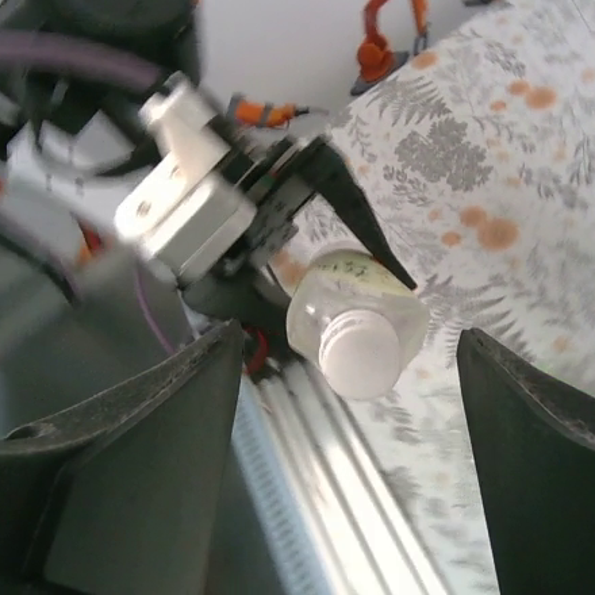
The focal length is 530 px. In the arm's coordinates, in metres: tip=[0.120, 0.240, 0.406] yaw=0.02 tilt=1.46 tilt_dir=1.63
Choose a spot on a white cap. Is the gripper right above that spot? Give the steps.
White cap: at (360, 345)
Where the gripper would land: (533, 527)
Gap right in the image ≈ -0.013 m
Gap up in the image ≈ 0.016 m
Image right, in the arm's axes = (cos(yaw), sin(yaw)) = (cos(0.02), sin(0.02)) = (1.000, 0.020)
Image up, in the arm's axes = (-sin(yaw), cos(yaw)) = (-0.020, 1.000)
Move = gap right · image right + gap up · image up = -0.013 · (1.000, 0.020) + 0.016 · (-0.020, 1.000) = (-0.013, 0.016) m
Goal = tip + move = (0.120, 0.240) + (-0.013, 0.016) = (0.107, 0.256) m
Distance to move = √((-0.013)² + 0.016²) = 0.021 m
Lined up (within 0.02 m)? 0.021 ≥ 0.02, so no
